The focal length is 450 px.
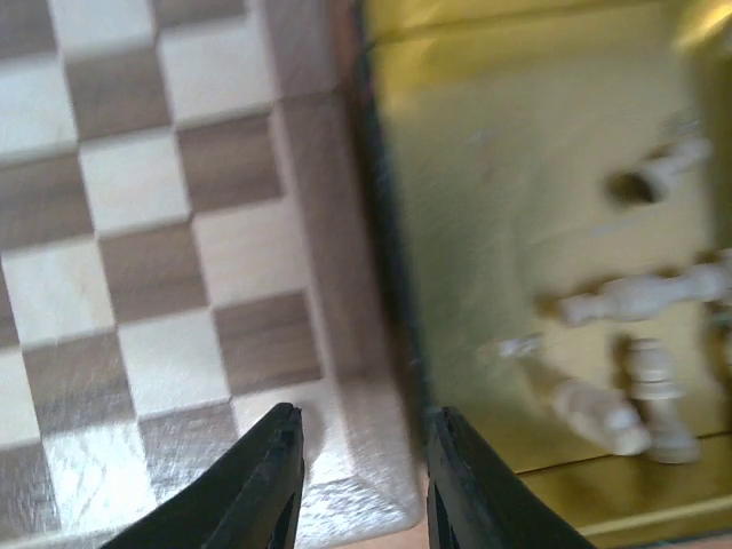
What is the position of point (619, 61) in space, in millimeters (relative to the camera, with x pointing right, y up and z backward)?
(97, 80, -169)

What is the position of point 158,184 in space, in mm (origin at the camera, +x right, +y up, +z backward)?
(-66, 28, -141)

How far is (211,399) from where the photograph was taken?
142mm

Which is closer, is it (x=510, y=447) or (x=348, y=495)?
(x=348, y=495)

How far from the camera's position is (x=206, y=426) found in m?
0.142

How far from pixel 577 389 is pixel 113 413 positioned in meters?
0.155

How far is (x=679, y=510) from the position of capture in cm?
12.9

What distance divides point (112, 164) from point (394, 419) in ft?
0.397

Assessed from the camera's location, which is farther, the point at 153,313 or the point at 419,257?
the point at 419,257

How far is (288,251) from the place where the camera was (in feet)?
0.468

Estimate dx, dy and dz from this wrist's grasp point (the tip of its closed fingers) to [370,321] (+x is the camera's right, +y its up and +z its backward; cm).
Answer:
(0.0, 1.7, -4.8)

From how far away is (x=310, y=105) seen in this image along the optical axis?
0.143m

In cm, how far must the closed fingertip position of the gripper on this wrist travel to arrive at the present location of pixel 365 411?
4.9

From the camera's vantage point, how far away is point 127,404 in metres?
0.141

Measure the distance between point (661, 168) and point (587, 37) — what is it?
0.058 meters

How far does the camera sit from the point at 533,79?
6.60 inches

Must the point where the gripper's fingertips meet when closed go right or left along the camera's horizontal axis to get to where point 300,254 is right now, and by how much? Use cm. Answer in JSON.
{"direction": "left", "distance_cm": 2.2}

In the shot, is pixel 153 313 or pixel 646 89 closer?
pixel 153 313

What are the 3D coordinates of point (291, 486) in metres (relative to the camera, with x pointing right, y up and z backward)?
(-0.015, -0.042, -0.087)

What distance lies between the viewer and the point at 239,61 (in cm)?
14.2

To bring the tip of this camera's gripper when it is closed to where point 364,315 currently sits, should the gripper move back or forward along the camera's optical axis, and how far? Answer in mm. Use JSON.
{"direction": "forward", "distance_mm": 48}

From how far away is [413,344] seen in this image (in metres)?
0.121

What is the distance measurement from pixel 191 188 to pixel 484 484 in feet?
0.397

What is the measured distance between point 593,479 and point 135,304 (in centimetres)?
16.6
